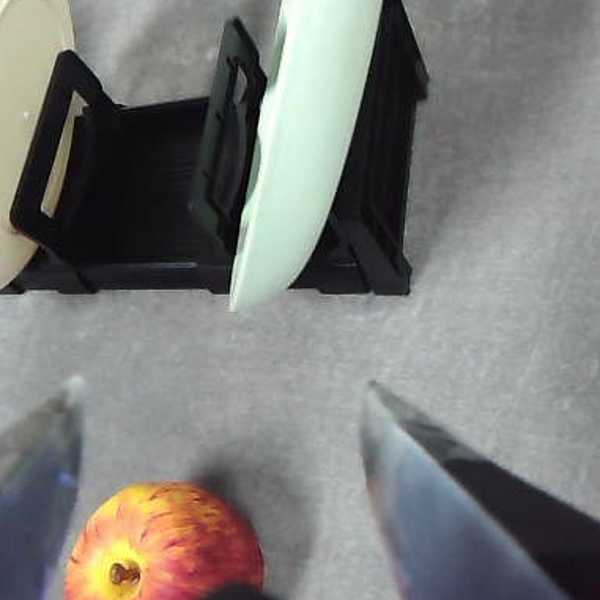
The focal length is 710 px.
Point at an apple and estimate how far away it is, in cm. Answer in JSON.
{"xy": [161, 544], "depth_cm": 25.1}
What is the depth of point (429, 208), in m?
0.328
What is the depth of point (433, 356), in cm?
30.1
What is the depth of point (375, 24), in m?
0.201
